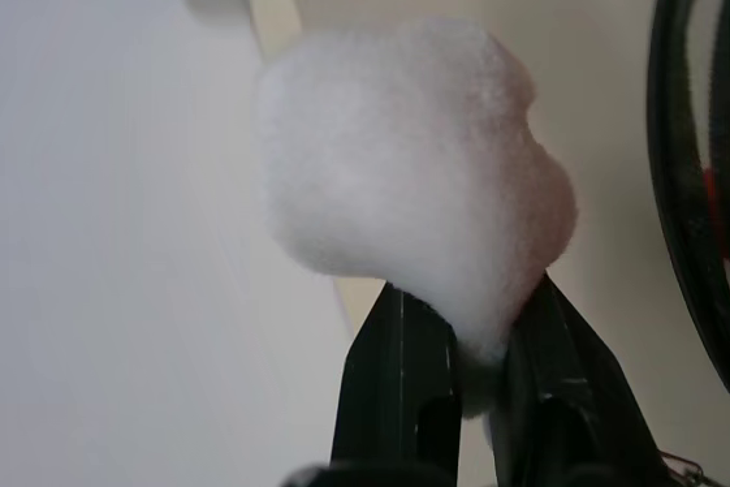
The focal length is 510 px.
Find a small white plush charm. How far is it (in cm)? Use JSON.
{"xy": [411, 177], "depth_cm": 6.2}
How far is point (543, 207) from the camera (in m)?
0.068
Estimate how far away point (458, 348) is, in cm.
6.5
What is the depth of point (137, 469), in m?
0.434
